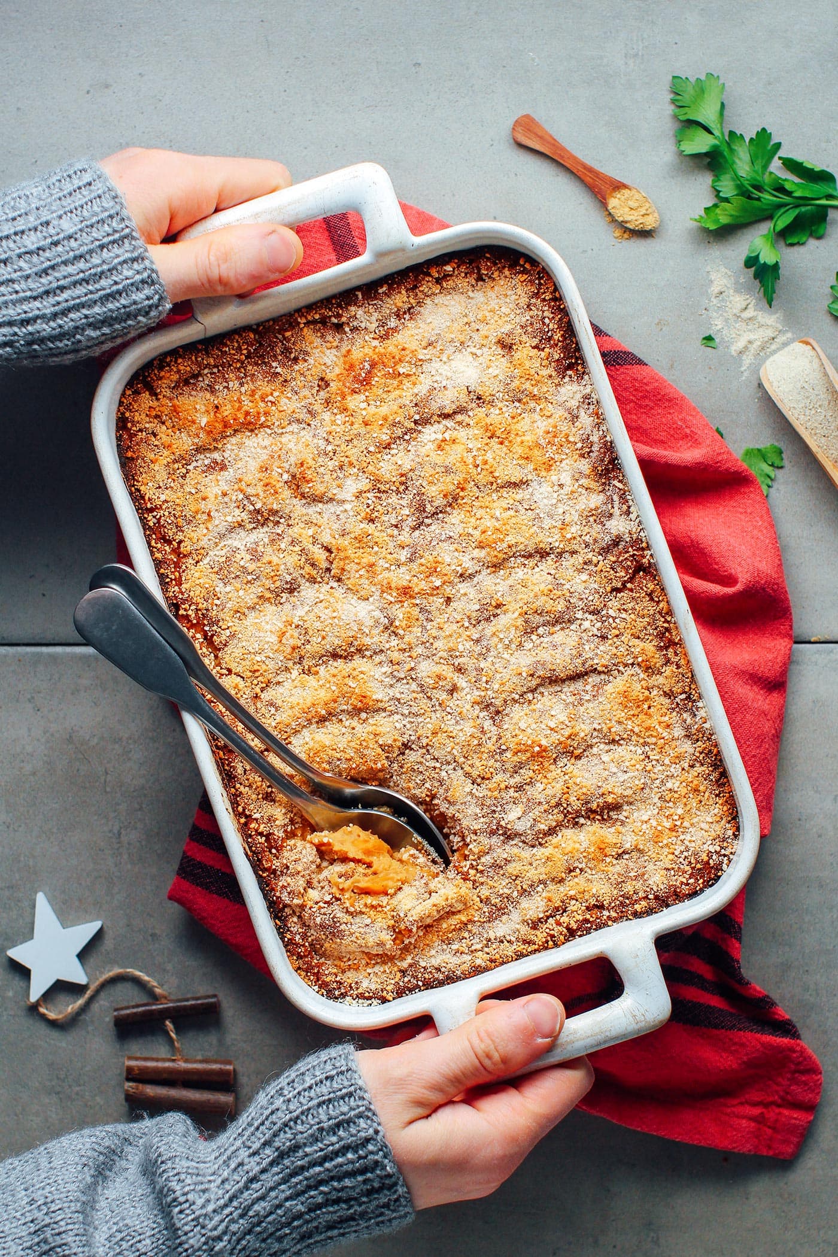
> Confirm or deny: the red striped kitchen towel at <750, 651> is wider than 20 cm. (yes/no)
yes
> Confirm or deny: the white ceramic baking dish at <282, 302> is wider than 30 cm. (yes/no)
no
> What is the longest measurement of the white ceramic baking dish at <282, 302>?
Around 37 cm, longest side.
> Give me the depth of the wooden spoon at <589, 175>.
The camera is 51 cm from the wooden spoon at <589, 175>.
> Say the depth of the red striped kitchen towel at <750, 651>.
The depth is 50 cm.
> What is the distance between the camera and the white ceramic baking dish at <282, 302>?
About 44 cm from the camera.
